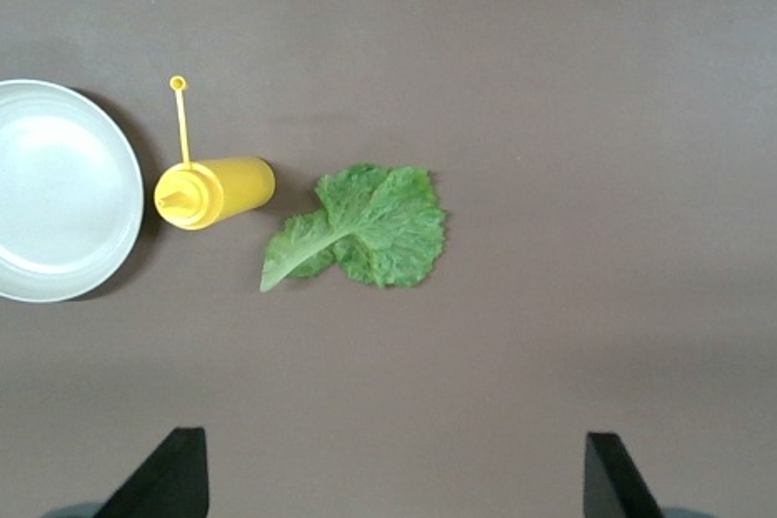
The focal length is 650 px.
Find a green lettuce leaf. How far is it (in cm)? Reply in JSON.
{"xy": [379, 222], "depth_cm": 56.9}
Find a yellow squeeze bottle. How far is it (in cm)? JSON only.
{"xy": [197, 192], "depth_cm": 43.5}
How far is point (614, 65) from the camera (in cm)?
57.0
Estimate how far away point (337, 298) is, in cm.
59.7
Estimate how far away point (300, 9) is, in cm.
56.9
